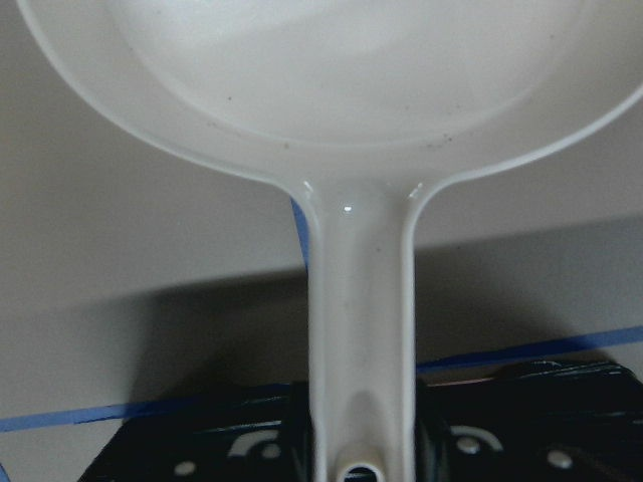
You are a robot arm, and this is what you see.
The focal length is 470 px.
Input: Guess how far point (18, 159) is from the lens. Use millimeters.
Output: 234 millimeters, roughly.
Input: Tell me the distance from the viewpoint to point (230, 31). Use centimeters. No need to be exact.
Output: That's 20 centimeters.
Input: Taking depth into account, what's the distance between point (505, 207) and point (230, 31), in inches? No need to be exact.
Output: ~6 inches
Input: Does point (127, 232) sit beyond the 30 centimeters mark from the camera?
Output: no
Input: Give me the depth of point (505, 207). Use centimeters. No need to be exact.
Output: The depth is 23 centimeters.
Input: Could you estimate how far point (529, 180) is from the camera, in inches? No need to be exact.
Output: 9 inches from the camera.
